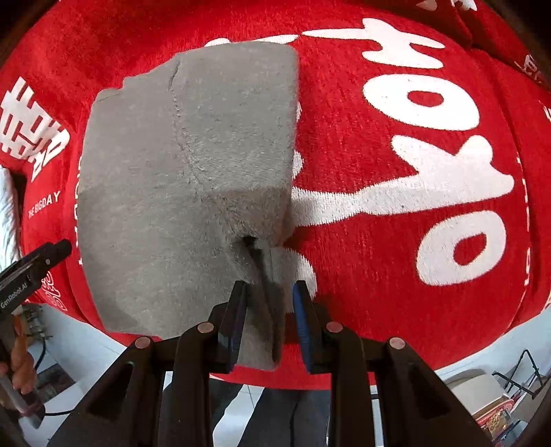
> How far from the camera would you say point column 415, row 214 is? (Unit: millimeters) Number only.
133
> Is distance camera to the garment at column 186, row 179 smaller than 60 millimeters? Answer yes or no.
No.
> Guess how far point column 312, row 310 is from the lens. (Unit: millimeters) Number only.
96
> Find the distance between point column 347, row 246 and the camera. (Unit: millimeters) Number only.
145
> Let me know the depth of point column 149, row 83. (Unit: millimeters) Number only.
145
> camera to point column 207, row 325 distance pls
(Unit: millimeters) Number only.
83
